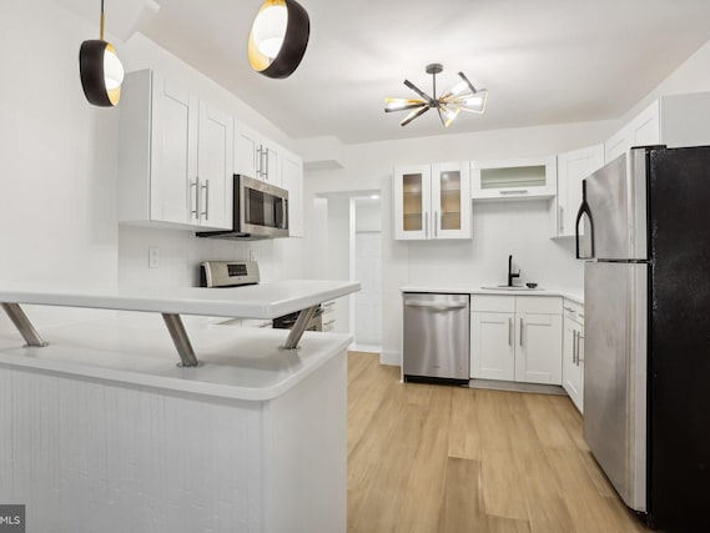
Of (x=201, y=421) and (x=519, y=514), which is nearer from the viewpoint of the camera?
(x=201, y=421)

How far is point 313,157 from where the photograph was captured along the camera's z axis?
4538 mm

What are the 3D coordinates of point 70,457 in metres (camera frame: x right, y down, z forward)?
(-0.86, 0.58, 1.15)

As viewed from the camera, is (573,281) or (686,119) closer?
(686,119)

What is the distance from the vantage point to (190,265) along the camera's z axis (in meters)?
2.74

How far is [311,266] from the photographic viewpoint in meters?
5.01

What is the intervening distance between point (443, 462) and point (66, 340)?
2.10 meters

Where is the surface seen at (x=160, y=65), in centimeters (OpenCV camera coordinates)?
(-126, -130, 248)

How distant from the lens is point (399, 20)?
2.29 meters

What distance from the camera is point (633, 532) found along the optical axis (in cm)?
181

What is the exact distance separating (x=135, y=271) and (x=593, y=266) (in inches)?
105

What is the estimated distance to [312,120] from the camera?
13.0ft

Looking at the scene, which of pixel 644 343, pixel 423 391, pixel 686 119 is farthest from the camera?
pixel 423 391

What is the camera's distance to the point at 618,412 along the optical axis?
1.99m

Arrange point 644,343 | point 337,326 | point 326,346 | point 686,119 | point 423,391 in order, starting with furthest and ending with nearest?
point 337,326 > point 423,391 > point 686,119 > point 644,343 > point 326,346

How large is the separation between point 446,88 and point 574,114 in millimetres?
1478

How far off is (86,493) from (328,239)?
4.76 metres

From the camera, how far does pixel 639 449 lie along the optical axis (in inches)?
73.2

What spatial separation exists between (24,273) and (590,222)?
2.89 metres

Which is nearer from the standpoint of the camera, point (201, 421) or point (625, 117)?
point (201, 421)

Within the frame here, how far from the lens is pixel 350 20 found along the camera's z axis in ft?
7.49

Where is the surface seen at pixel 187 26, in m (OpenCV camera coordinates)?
(-1.00, -1.42, 2.28)

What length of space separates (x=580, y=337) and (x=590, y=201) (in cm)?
119
